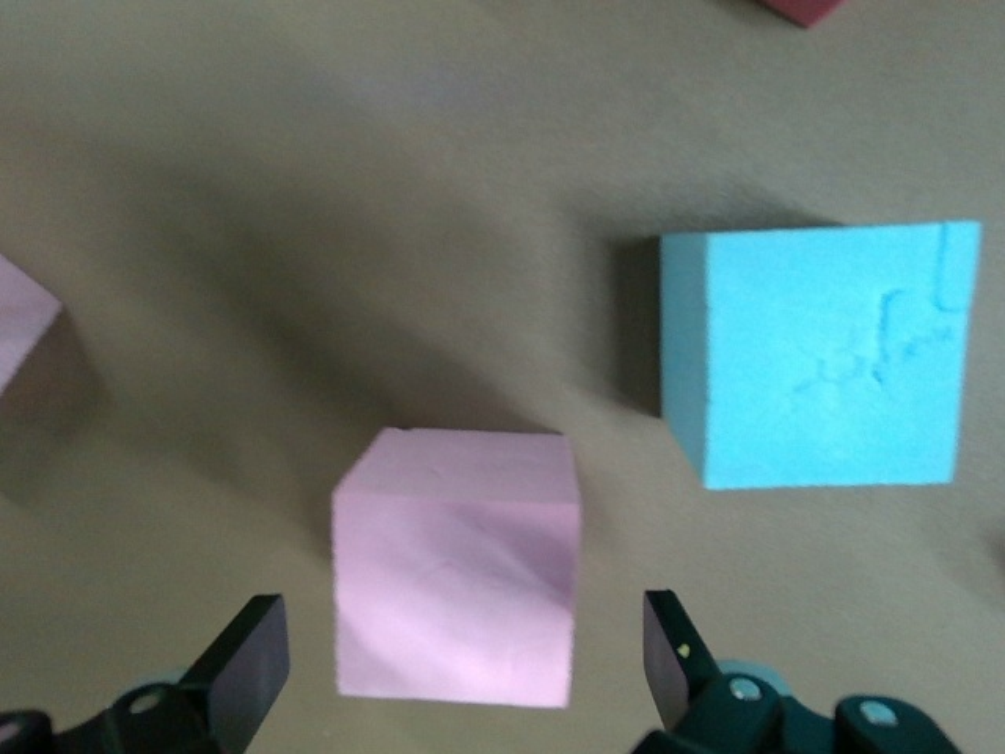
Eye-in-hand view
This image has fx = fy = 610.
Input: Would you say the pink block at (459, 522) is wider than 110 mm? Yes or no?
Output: no
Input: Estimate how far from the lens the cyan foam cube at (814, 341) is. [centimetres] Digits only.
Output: 13.8
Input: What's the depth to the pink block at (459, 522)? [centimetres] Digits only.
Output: 15.1
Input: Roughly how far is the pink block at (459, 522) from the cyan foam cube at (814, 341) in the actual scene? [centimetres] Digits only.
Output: 9.4
